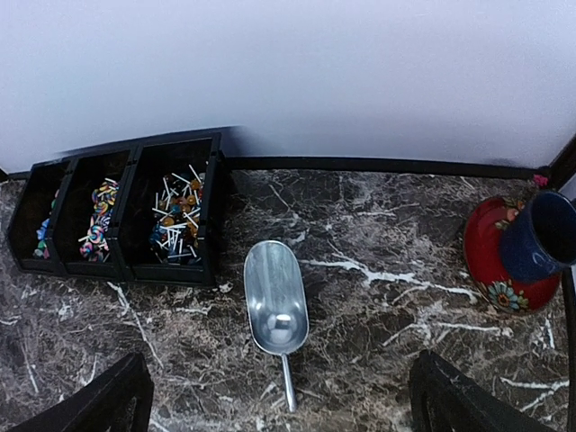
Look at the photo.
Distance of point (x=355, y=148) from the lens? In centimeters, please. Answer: 41.2 cm.
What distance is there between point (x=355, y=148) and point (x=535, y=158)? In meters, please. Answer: 0.296 m.
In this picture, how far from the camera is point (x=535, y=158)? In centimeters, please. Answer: 35.9 cm.
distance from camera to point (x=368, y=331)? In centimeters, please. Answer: 31.1 cm.
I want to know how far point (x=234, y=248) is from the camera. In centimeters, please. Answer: 37.9 cm.
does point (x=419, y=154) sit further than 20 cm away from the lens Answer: Yes.
